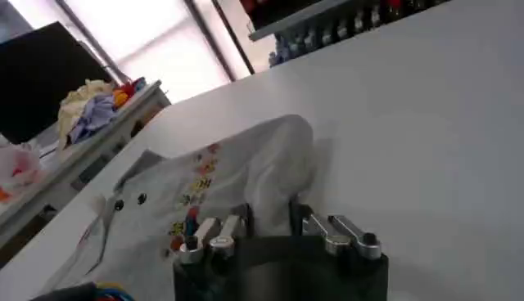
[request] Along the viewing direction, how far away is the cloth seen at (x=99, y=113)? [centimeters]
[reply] In this image, the depth of the cloth seen at (x=99, y=113) is roughly 104.1 centimeters.
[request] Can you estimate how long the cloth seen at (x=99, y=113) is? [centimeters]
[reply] Along its longest axis, the cloth seen at (x=99, y=113) measures 21.1 centimeters.
